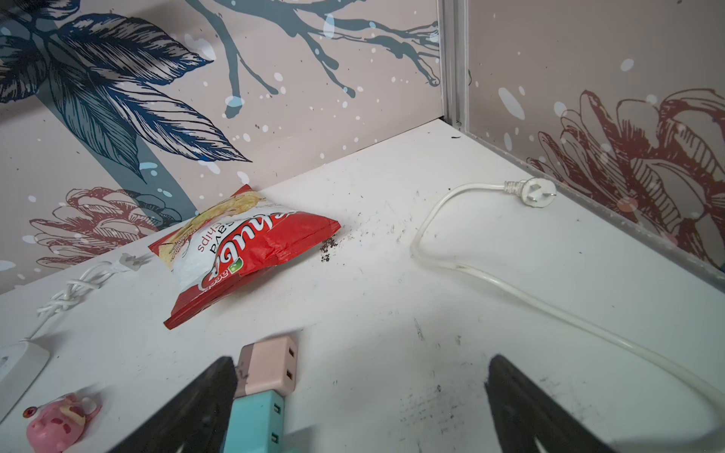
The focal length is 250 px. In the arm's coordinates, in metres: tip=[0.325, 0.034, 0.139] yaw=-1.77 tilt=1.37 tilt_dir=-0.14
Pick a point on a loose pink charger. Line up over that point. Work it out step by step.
Loose pink charger: pixel (270, 364)
Spot straight below the gripper: below the image
Offset right in the image ~ -0.105 m
Offset up in the image ~ 0.054 m
Image right, in the arm's axes = (cos(yaw), sin(yaw)) = (cos(-1.77), sin(-1.77)) = (-0.198, -0.980)
Image up, in the arm's axes = (-sin(yaw), cos(yaw)) = (0.980, -0.198)
Move = offset right * image right + offset up * image up = -0.105 * (-0.198, -0.980) + 0.054 * (0.980, -0.198) = (0.074, 0.092) m
New position = tip + move = (0.325, 0.034) + (0.074, 0.092) = (0.399, 0.126) m
Distance to move = sqrt(0.074**2 + 0.092**2) = 0.118 m
Already lined up (within 0.02 m)? 0.118 >= 0.02, so no
